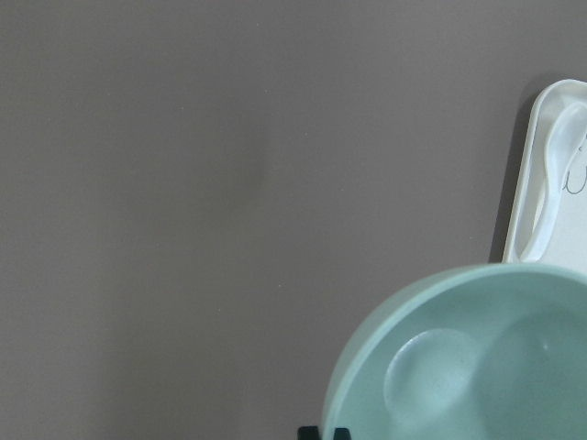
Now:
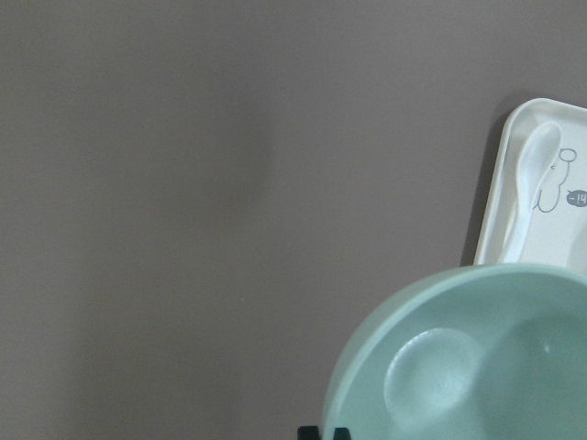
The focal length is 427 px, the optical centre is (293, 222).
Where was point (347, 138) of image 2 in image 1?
[378, 123]
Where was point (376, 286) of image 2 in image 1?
[409, 269]
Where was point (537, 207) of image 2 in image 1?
[565, 188]
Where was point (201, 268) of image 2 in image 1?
[238, 254]
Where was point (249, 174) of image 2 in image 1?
[283, 160]
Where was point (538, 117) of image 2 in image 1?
[566, 99]
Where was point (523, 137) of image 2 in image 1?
[551, 119]
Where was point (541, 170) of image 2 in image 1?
[569, 151]
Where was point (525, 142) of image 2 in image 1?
[553, 124]
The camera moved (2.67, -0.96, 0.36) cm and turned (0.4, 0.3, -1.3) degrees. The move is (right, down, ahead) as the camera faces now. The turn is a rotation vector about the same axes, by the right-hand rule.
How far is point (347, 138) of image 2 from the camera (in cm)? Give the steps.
Same point in image 1: (378, 123)
Lens distortion: small
Corrected for the turn = (378, 123) rotated by (-0.4, -0.3, 1.3) degrees = (378, 128)
Disparity in x = 378 - 347 = 31 px
Pixels from centre = 378 - 293 = 85 px
Depth = (focal length · move right - pixels from centre · move ahead) / disparity = (427 · 2.67 - 85 · 0.36) / 31 = (1140.09 - 30.6) / 31 = 1109.49 / 31 = 35.8 cm
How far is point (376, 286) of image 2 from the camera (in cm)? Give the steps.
Same point in image 1: (409, 269)
Lens distortion: small
Corrected for the turn = (409, 269) rotated by (-0.4, -0.3, 1.3) degrees = (406, 275)
Disparity in x = 406 - 376 = 30 px
Pixels from centre = 406 - 293 = 113 px
Depth = (focal length · move right - pixels from centre · move ahead) / disparity = (427 · 2.67 - 113 · 0.36) / 30 = (1140.09 - 40.68) / 30 = 1099.41 / 30 = 36.6 cm
